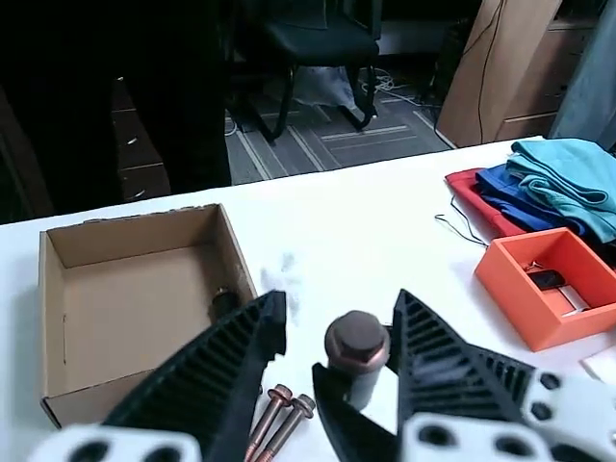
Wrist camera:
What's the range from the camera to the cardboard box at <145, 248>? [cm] The camera is 41.9 cm from the cardboard box at <145, 248>.
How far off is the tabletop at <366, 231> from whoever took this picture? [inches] I'd estimate 19.3 in.
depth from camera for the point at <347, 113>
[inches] 75.7 in from the camera.
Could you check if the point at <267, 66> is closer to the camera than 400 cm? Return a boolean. True
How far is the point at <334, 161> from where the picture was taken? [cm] 169.4 cm, roughly.
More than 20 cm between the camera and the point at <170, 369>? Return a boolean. False
